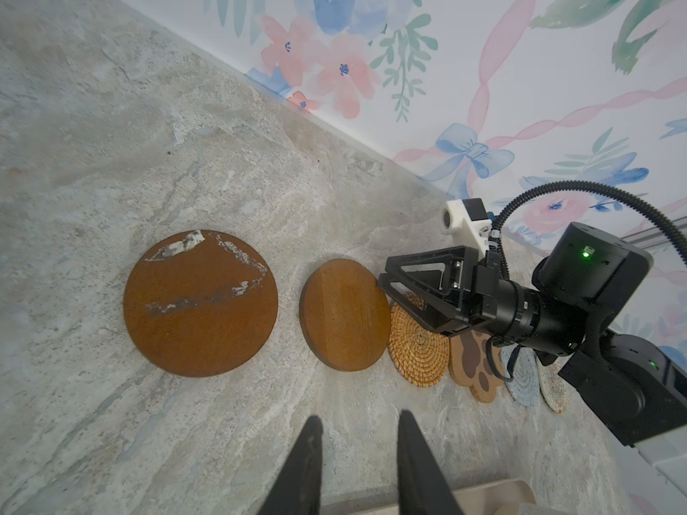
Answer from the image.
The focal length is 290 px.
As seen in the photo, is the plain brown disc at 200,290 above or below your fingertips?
above
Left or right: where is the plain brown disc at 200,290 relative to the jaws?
left
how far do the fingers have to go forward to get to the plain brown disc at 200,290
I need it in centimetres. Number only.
13.3
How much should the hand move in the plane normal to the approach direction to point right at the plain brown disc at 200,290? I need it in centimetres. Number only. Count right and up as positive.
[-11.8, -3.0]
